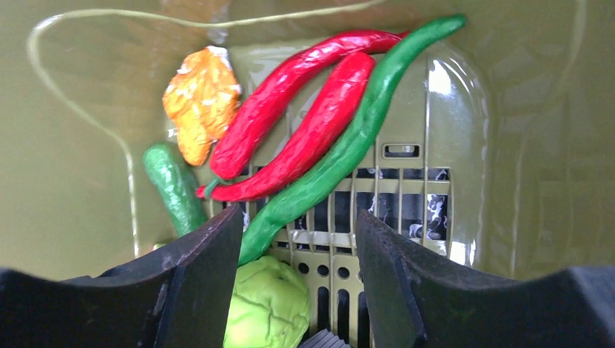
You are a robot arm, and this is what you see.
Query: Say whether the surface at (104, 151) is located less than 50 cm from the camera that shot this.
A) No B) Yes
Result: B
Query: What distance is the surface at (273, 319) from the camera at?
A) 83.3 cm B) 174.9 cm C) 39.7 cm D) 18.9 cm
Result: D
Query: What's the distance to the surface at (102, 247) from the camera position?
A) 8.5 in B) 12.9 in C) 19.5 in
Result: A
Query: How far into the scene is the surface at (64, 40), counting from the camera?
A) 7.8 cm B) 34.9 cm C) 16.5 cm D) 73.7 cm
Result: C
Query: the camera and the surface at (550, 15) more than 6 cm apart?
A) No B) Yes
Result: B
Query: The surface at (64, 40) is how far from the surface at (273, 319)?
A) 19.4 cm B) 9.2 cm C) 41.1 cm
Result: A
